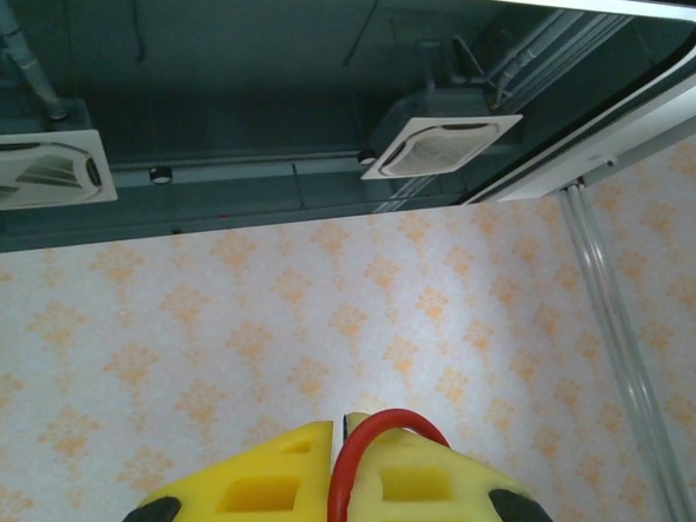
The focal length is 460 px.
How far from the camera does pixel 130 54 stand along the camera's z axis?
2698mm

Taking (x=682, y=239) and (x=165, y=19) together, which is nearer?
(x=682, y=239)

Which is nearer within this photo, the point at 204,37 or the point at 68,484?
the point at 68,484

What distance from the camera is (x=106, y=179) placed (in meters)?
2.763

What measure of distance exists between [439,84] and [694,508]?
115.07 inches

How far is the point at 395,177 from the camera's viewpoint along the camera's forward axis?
3.716m

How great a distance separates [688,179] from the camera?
69.0 centimetres

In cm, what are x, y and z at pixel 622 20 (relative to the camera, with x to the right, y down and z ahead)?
(164.1, -143.6, 279.0)

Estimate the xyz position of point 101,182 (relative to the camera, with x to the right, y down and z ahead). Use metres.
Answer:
(-1.481, -0.475, 2.759)

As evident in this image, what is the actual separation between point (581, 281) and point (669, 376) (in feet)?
0.665

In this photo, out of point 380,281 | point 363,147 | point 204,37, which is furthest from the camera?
point 363,147

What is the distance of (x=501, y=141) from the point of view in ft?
12.616

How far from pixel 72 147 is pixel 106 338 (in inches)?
90.60

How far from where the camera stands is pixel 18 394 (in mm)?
494

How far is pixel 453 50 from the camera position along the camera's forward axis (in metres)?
3.316

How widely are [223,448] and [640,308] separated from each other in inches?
27.70

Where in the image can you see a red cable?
(349,469)

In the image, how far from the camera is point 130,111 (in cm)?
305.2
